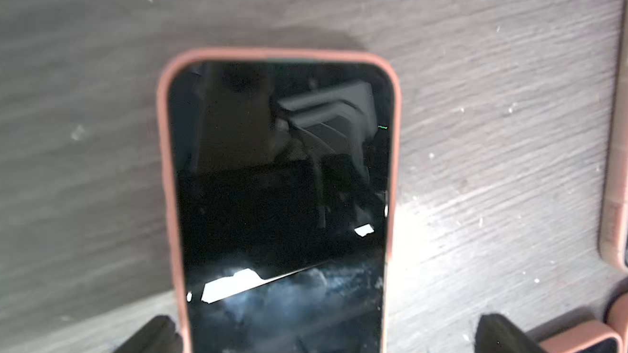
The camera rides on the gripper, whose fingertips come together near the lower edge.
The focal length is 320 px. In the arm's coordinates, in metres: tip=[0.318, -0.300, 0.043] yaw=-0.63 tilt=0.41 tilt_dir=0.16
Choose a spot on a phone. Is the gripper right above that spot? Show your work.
Phone: pixel (282, 226)
Spot straight below the gripper: (305, 297)
Error right in the picture ≈ -0.008 m
Error up in the picture ≈ 0.026 m
Picture right, in the arm's axes = (cos(yaw), sin(yaw)) = (cos(-0.63), sin(-0.63)) = (0.808, -0.589)
Picture up, in the arm's axes = (-sin(yaw), cos(yaw)) = (0.589, 0.808)
Move = error right × picture right + error up × picture up = -0.008 × (0.808, -0.589) + 0.026 × (0.589, 0.808) = (0.009, 0.026) m
Target = tip + move = (0.318, -0.300) + (0.009, 0.026) = (0.327, -0.274) m
Distance to move = √(0.009² + 0.026²) = 0.028 m
Lined up (within 0.02 m)? 0.028 ≥ 0.02, so no
